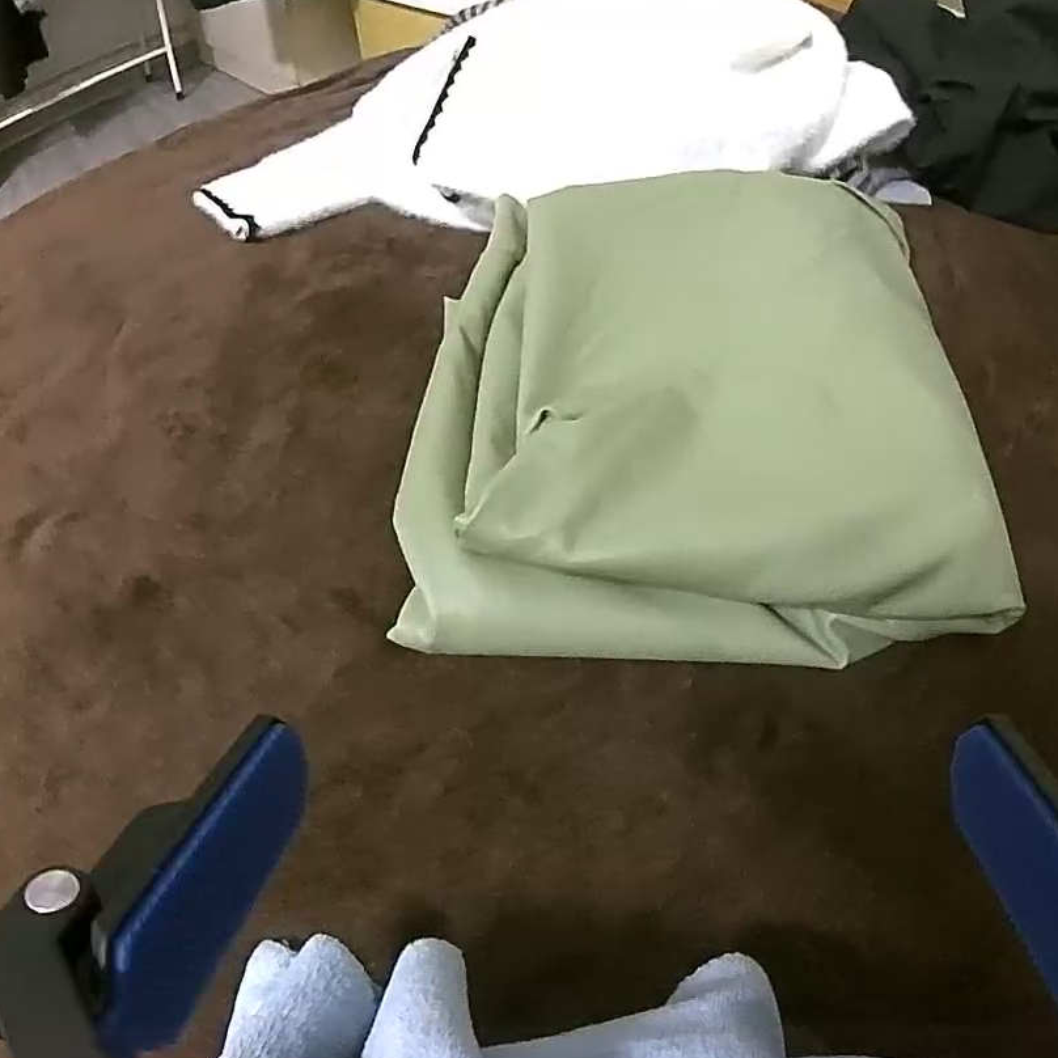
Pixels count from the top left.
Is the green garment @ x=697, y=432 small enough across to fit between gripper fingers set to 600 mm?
yes
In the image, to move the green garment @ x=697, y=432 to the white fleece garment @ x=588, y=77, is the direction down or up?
up
